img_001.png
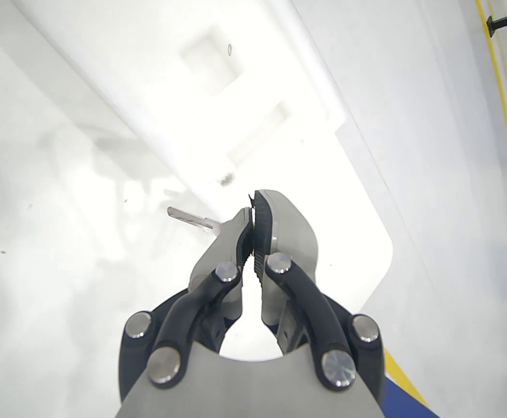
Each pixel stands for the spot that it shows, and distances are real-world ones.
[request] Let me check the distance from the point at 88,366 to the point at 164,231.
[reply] 17cm
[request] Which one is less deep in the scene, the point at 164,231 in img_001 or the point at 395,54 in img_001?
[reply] the point at 164,231 in img_001
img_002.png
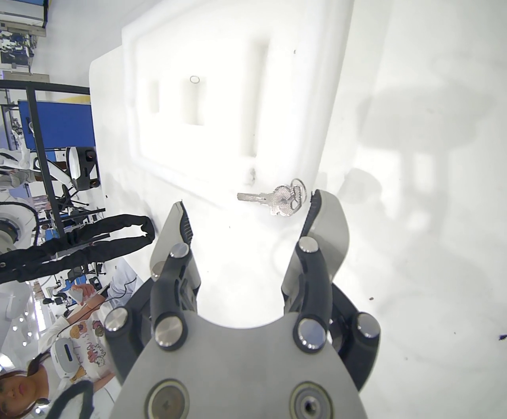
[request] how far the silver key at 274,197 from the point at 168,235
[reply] 8cm
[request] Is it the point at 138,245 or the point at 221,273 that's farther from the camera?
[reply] the point at 138,245
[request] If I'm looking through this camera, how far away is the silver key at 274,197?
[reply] 15cm
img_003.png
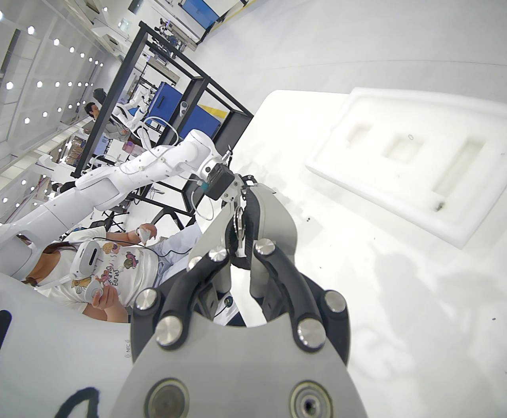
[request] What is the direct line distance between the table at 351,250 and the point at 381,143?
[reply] 21cm
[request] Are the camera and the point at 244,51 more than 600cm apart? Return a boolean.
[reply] false
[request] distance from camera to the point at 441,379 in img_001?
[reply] 211cm
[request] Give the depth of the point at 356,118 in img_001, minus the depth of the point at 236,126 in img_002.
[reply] 97cm
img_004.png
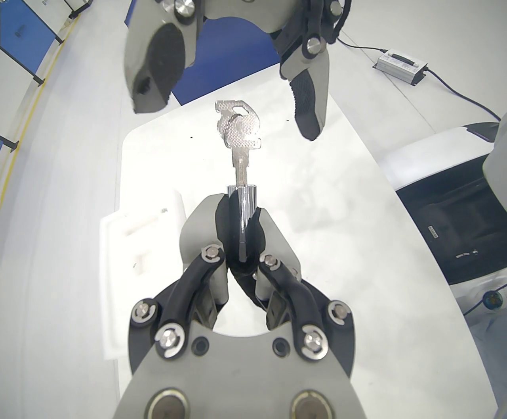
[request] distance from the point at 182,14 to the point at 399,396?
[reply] 44cm
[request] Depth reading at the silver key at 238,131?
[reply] 12cm
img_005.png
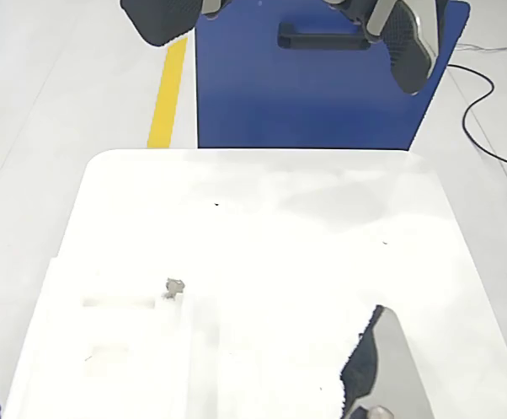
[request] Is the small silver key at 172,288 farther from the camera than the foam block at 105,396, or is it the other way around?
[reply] the small silver key
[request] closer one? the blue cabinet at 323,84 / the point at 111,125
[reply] the blue cabinet at 323,84
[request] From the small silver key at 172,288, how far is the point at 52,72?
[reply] 208cm
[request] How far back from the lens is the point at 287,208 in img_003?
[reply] 49cm
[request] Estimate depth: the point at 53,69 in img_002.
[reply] 376cm
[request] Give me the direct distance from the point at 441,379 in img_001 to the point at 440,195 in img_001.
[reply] 195cm
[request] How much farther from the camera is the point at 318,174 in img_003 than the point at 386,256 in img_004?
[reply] 13cm
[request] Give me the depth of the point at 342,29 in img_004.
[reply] 134cm
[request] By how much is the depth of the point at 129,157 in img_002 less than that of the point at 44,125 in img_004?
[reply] 176cm
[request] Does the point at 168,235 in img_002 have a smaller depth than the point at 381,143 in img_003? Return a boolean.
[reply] true
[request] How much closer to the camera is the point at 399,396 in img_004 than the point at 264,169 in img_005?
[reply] 51cm
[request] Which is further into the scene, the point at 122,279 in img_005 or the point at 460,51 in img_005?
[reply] the point at 460,51 in img_005
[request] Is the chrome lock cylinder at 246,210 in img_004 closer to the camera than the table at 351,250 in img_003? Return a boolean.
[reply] true
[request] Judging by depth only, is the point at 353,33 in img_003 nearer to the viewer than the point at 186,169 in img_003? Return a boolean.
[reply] false
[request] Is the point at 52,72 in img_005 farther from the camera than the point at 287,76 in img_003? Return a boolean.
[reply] true
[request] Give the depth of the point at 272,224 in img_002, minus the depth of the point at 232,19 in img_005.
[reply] -48cm
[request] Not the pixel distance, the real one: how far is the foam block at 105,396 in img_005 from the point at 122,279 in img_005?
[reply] 16cm
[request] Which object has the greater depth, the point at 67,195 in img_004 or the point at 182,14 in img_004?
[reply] the point at 67,195 in img_004
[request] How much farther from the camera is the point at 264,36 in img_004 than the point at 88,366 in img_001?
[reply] 26cm
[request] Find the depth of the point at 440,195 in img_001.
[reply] 160cm
